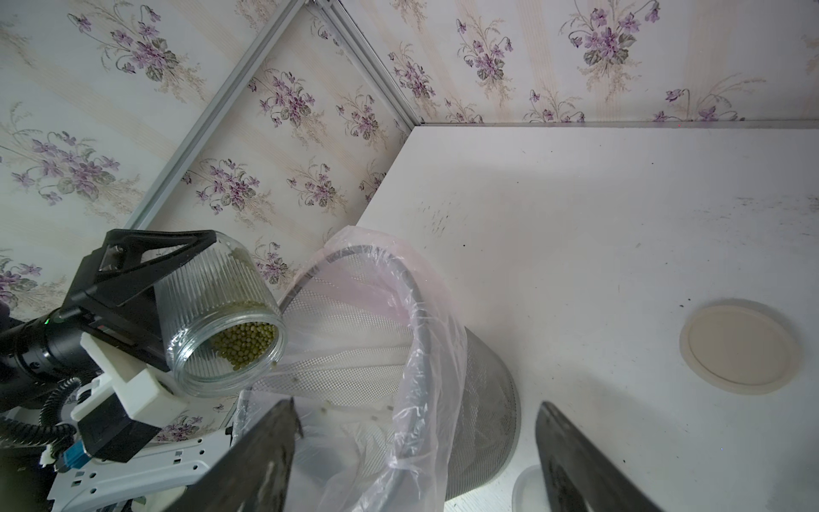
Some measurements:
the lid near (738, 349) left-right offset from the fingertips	336 mm to the right.
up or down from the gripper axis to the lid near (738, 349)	Down.
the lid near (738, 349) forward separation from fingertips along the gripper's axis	165 mm.
